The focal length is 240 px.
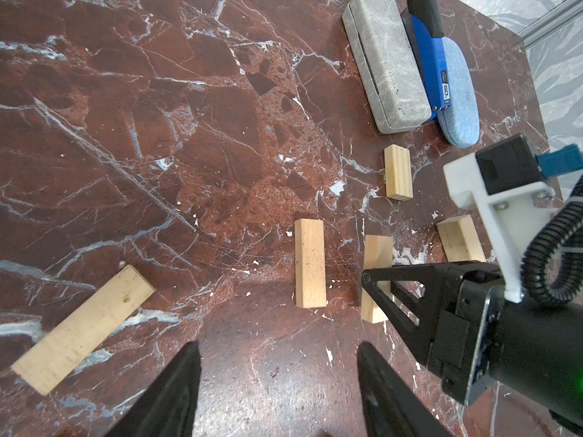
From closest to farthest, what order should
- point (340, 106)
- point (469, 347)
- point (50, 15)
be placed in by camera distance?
point (469, 347)
point (50, 15)
point (340, 106)

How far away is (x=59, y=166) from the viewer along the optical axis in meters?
0.17

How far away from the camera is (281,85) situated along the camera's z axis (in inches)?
10.44

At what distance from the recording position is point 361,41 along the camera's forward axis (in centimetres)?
30.9

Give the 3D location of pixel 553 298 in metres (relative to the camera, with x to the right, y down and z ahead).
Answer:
(0.139, 0.040, 0.136)

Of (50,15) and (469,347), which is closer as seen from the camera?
(469,347)

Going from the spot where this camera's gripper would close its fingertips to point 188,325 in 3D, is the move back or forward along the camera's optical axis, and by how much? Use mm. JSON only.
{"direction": "forward", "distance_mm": 94}

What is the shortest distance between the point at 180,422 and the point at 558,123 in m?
0.85

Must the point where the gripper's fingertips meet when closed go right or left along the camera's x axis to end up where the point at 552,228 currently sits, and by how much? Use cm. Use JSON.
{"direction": "right", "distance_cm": 13.7}

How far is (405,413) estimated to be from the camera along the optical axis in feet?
0.21

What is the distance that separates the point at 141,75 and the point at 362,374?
253 mm

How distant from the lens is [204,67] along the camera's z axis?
230mm

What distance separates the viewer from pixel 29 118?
0.542ft

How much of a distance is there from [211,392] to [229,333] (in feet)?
0.13

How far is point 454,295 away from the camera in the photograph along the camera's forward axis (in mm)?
160

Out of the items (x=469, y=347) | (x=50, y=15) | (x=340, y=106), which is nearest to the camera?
(x=469, y=347)

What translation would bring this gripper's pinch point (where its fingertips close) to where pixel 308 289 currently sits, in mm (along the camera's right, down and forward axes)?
(19, 9, 127)

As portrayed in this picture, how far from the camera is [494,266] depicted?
187 millimetres

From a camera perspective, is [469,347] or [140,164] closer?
[469,347]

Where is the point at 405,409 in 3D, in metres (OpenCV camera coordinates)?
(0.029, 0.046, 0.064)

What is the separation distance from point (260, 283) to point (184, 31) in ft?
0.76

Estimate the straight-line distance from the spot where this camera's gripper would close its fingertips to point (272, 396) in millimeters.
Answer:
143

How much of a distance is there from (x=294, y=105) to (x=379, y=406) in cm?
25.7

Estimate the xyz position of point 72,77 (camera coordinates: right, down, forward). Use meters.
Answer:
(-0.169, -0.101, 0.181)

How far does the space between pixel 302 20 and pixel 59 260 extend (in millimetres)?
331

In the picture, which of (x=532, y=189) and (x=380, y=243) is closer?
(x=532, y=189)

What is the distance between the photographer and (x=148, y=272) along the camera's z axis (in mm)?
182
